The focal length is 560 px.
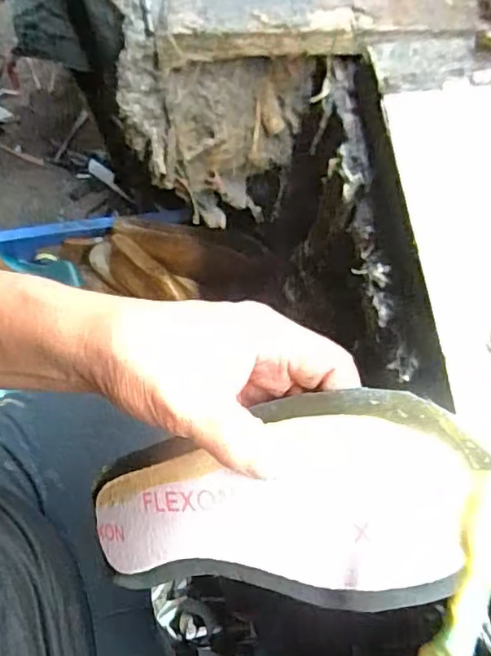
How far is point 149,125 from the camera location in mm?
492

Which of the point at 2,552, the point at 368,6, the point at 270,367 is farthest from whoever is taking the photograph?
the point at 368,6

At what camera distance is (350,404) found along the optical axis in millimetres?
259

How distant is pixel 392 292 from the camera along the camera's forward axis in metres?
0.419

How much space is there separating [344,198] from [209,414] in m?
0.274

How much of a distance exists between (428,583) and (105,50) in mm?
997

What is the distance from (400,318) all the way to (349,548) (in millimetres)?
202

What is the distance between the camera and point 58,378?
0.977 ft

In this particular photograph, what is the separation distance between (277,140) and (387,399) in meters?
0.375

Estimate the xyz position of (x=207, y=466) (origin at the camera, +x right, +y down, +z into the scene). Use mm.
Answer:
(-20, 76, 284)

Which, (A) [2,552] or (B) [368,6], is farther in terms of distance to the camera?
(B) [368,6]

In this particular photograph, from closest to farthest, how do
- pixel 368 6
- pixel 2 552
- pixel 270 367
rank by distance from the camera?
pixel 270 367
pixel 2 552
pixel 368 6

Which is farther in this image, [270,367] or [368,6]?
[368,6]

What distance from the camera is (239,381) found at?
26.0 centimetres

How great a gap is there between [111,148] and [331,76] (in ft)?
2.910

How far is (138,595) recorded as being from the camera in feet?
1.477

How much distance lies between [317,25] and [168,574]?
1.328 ft

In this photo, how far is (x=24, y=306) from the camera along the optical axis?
0.284 metres

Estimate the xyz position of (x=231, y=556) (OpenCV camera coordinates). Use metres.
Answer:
(-0.007, 0.123, 0.277)

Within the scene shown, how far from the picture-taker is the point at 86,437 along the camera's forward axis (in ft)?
1.672

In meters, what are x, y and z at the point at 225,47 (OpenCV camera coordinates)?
(-0.014, -0.188, 0.480)

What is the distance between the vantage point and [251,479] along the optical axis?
0.899 ft
